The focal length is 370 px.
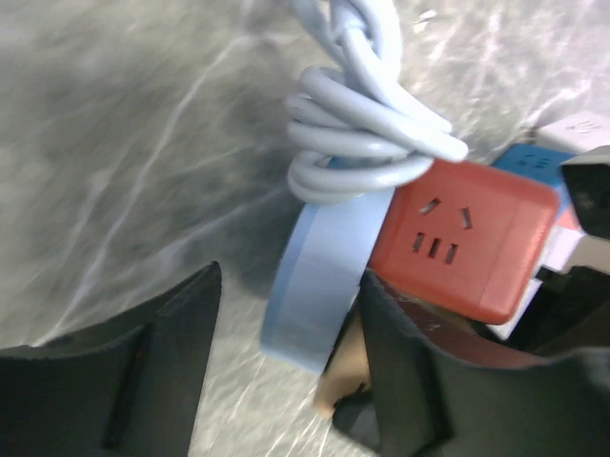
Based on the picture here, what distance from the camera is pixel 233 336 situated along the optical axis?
0.208m

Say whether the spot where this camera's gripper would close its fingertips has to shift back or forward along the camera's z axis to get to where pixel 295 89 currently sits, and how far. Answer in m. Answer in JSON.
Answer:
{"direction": "forward", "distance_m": 0.023}

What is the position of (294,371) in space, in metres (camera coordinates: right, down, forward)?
(-0.006, 0.100, 0.263)

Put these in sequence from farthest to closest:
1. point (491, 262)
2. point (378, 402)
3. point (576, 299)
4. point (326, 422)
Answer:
point (326, 422) → point (576, 299) → point (491, 262) → point (378, 402)

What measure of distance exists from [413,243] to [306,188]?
0.042m

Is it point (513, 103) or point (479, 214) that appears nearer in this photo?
point (479, 214)

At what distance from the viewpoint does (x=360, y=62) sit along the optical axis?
0.344 feet

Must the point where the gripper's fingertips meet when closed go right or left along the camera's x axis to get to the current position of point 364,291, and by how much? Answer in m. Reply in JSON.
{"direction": "right", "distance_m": 0.027}

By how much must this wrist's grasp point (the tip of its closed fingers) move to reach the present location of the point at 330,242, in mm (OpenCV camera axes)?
(15, -14, -18)

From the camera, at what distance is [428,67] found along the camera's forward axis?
0.230 meters

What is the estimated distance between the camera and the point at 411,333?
0.083m

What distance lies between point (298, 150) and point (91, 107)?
94 millimetres

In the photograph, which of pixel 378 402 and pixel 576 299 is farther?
pixel 576 299

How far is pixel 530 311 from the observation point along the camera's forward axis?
0.196 m

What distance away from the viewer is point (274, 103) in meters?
0.168

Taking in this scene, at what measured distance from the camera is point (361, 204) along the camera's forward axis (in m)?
0.132

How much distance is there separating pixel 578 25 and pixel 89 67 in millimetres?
435

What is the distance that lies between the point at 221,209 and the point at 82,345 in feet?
0.341

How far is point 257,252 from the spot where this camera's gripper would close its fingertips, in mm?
50

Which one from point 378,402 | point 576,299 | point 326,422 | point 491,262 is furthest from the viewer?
point 326,422

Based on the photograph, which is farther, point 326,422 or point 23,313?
point 326,422

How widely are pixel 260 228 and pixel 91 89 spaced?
0.316 feet

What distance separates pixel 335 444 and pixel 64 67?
36.7cm

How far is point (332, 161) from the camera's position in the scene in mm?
131

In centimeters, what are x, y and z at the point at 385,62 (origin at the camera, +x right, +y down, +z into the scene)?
(2.4, -4.9, 10.8)

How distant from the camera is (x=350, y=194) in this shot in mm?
123

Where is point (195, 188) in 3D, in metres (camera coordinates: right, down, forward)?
(-0.046, -0.018, 0.159)
